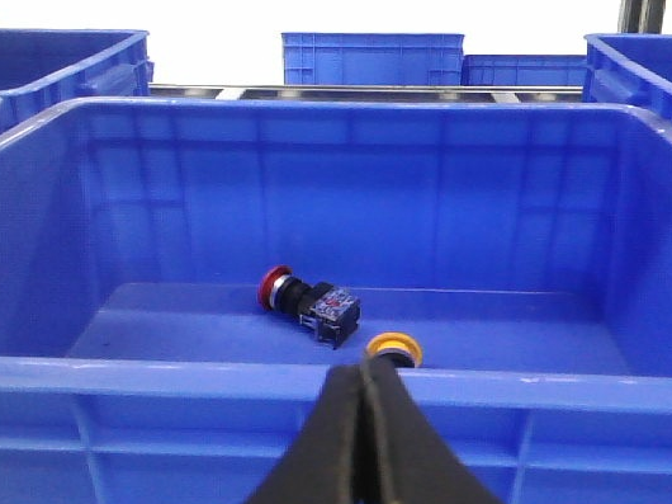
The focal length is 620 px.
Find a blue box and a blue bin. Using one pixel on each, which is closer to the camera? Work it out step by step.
Blue box: pixel (318, 59), depth ≈ 147.9 cm
Blue bin: pixel (563, 253), depth ≈ 50.6 cm
Depths: 50.6 < 147.9
Closer: blue bin
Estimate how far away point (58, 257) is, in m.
0.443
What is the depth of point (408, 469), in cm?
7.8
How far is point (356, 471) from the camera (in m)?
0.085
